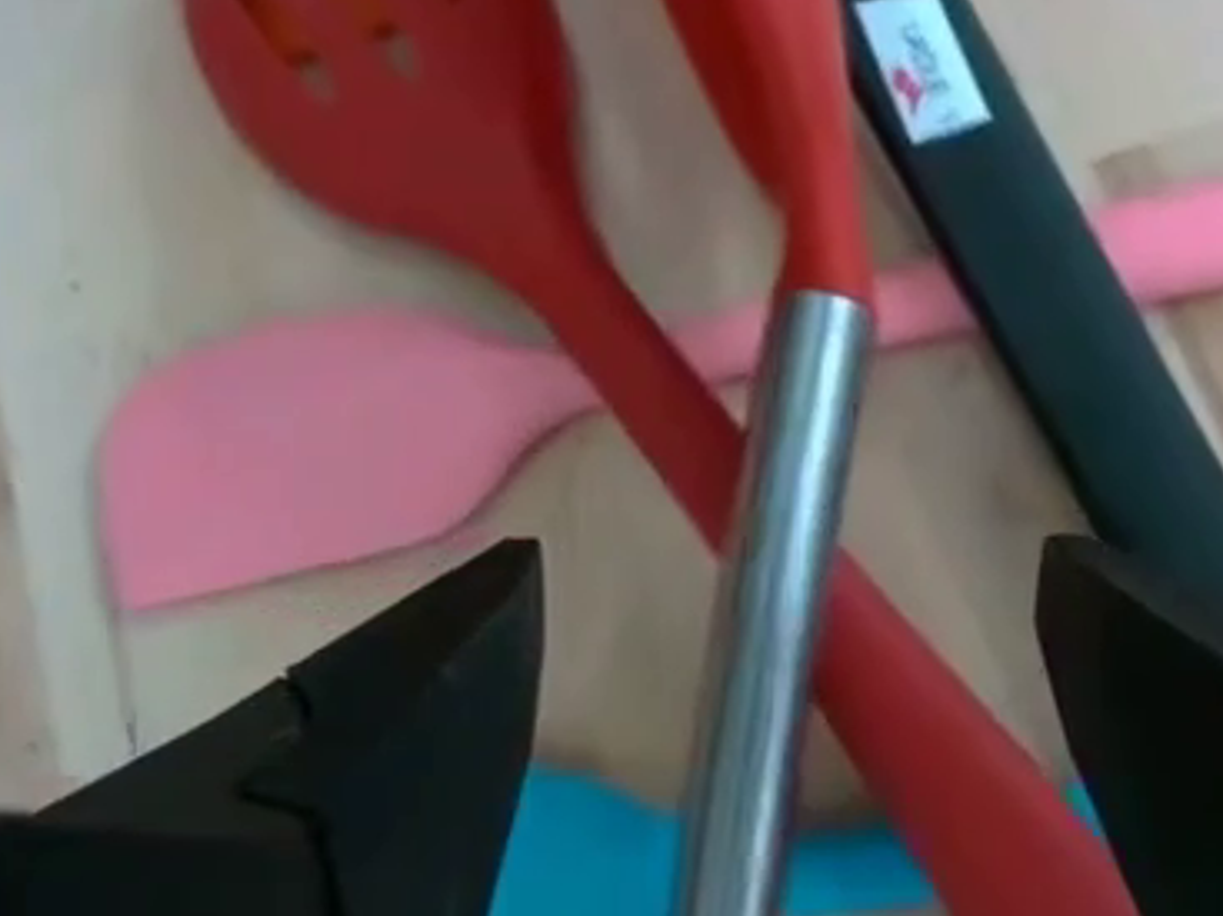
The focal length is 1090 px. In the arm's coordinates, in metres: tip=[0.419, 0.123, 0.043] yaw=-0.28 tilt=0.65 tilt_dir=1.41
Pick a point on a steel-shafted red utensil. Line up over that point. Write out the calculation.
Steel-shafted red utensil: at (771, 484)
Where the gripper would land: (821, 609)
Offset right in the image ~ -0.006 m
Offset up in the image ~ 0.014 m
Image right, in the arm's axes = (cos(yaw), sin(yaw)) = (cos(-0.28), sin(-0.28)) = (0.961, -0.276)
Image up, in the arm's axes = (-sin(yaw), cos(yaw)) = (0.276, 0.961)
Move = offset right * image right + offset up * image up = -0.006 * (0.961, -0.276) + 0.014 * (0.276, 0.961) = (-0.002, 0.015) m
Goal = tip + move = (0.419, 0.123) + (-0.002, 0.015) = (0.417, 0.138) m
Distance to move = sqrt((-0.002)**2 + 0.015**2) = 0.015 m
Lined up before the move (within 0.02 m)? 0.015 < 0.02, so yes
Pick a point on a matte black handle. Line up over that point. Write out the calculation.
Matte black handle: at (1054, 318)
Where the gripper would land: (821, 609)
Offset right in the image ~ 0.033 m
Offset up in the image ~ 0.043 m
Image right, in the arm's axes = (cos(yaw), sin(yaw)) = (cos(-0.28), sin(-0.28)) = (0.961, -0.276)
Image up, in the arm's axes = (-sin(yaw), cos(yaw)) = (0.276, 0.961)
Move = offset right * image right + offset up * image up = 0.033 * (0.961, -0.276) + 0.043 * (0.276, 0.961) = (0.044, 0.032) m
Goal = tip + move = (0.419, 0.123) + (0.044, 0.032) = (0.463, 0.155) m
Distance to move = sqrt(0.044**2 + 0.032**2) = 0.054 m
Lined up before the move (within 0.02 m)? 0.054 >= 0.02, so no
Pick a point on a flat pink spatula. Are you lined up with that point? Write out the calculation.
Flat pink spatula: at (321, 451)
Where the gripper would land: (821, 609)
Offset right in the image ~ -0.074 m
Offset up in the image ~ 0.027 m
Image right, in the arm's axes = (cos(yaw), sin(yaw)) = (cos(-0.28), sin(-0.28)) = (0.961, -0.276)
Image up, in the arm's axes = (-sin(yaw), cos(yaw)) = (0.276, 0.961)
Move = offset right * image right + offset up * image up = -0.074 * (0.961, -0.276) + 0.027 * (0.276, 0.961) = (-0.064, 0.046) m
Goal = tip + move = (0.419, 0.123) + (-0.064, 0.046) = (0.355, 0.169) m
Distance to move = sqrt((-0.064)**2 + 0.046**2) = 0.079 m
Lined up (within 0.02 m)? 0.079 >= 0.02, so no
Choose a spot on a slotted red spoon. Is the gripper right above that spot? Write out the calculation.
Slotted red spoon: at (404, 64)
Where the gripper would land: (821, 609)
Offset right in the image ~ -0.062 m
Offset up in the image ~ 0.085 m
Image right, in the arm's axes = (cos(yaw), sin(yaw)) = (cos(-0.28), sin(-0.28)) = (0.961, -0.276)
Image up, in the arm's axes = (-sin(yaw), cos(yaw)) = (0.276, 0.961)
Move = offset right * image right + offset up * image up = -0.062 * (0.961, -0.276) + 0.085 * (0.276, 0.961) = (-0.036, 0.099) m
Goal = tip + move = (0.419, 0.123) + (-0.036, 0.099) = (0.383, 0.222) m
Distance to move = sqrt((-0.036)**2 + 0.099**2) = 0.105 m
Lined up (within 0.02 m)? 0.105 >= 0.02, so no
